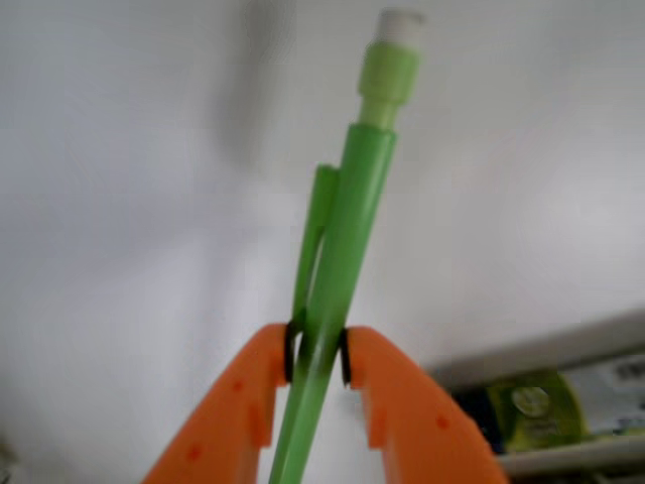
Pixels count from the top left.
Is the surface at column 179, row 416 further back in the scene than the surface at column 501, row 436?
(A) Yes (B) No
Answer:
A
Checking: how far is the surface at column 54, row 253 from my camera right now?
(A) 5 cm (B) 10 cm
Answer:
B
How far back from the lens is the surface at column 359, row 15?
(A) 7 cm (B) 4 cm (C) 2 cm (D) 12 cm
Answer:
A
